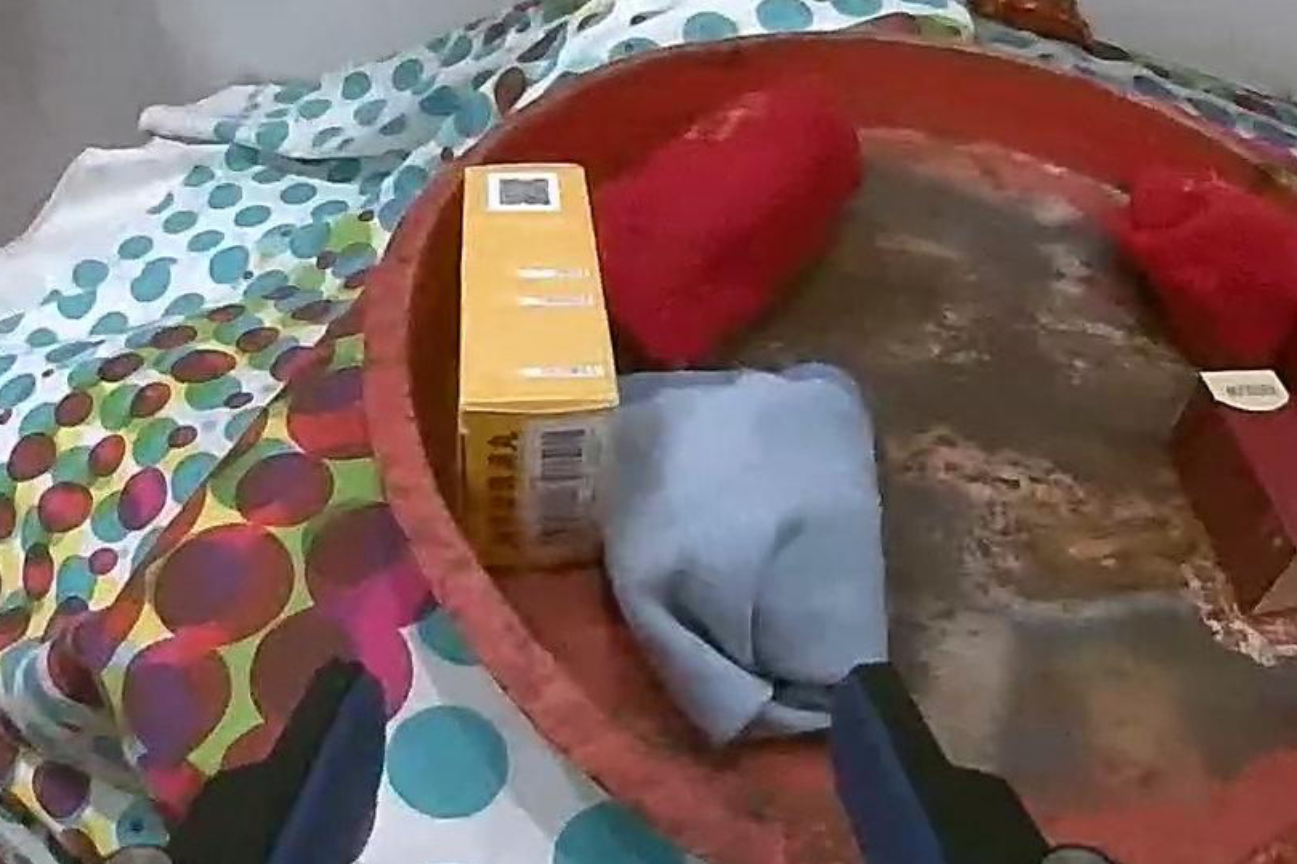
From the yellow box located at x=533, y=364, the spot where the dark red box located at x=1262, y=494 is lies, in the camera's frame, 7.0 inches to the right, 1.2 inches down and 0.5 inches forward.
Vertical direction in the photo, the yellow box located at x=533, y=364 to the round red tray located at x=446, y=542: down.
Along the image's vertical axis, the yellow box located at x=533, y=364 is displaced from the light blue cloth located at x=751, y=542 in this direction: up.
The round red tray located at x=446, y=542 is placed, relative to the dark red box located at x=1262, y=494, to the left in this shot.
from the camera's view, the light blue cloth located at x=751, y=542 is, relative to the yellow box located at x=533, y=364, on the right.
